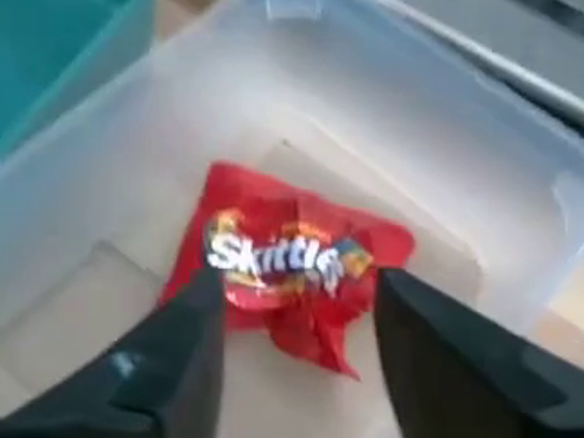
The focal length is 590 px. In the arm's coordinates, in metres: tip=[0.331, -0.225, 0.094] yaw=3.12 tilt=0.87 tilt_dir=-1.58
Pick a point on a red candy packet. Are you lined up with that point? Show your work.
Red candy packet: pixel (294, 247)
Where the gripper would land if lowered vertically: (292, 400)
Error right in the picture ≈ 0.001 m
Error up in the picture ≈ 0.046 m
Picture right, in the arm's axes = (cos(yaw), sin(yaw)) = (cos(3.12), sin(3.12)) = (-1.000, 0.022)
Picture up, in the arm's axes = (-sin(yaw), cos(yaw)) = (-0.022, -1.000)
Move = error right × picture right + error up × picture up = 0.001 × (-1.000, 0.022) + 0.046 × (-0.022, -1.000) = (-0.002, -0.046) m
Goal = tip + move = (0.331, -0.225) + (-0.002, -0.046) = (0.329, -0.271) m
Length of the move = √((-0.002)² + (-0.046)²) = 0.046 m
Lined up (within 0.02 m)? 0.046 ≥ 0.02, so no
